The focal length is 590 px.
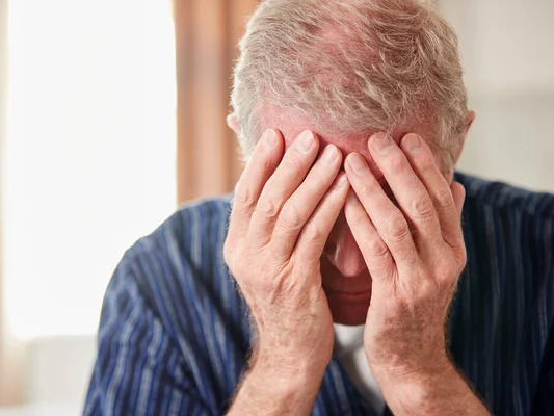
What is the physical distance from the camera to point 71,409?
208 centimetres

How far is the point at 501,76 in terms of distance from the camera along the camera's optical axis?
7.45 feet

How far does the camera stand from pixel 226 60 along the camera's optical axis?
2300 mm

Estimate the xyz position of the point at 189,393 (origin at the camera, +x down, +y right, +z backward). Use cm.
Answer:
(30, -14, -94)

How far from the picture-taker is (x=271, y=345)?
2.73 feet

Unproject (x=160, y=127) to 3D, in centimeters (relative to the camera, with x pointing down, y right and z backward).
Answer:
(-32, -46, -232)

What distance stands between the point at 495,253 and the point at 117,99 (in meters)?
1.71

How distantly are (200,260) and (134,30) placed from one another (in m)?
1.57

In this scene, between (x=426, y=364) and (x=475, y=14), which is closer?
(x=426, y=364)

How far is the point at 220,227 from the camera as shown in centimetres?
106

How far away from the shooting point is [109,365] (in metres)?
0.94

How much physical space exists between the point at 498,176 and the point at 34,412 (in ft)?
6.33

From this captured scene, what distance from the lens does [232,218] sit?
822mm

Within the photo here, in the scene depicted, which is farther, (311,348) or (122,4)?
(122,4)

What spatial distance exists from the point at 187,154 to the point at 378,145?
63.6 inches

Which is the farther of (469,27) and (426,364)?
(469,27)

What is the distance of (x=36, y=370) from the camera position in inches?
89.4

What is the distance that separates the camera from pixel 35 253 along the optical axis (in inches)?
91.6

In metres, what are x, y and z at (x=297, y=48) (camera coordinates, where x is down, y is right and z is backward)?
(-0.21, 0.03, -0.78)

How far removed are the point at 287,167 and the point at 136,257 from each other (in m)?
0.42

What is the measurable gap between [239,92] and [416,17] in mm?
268
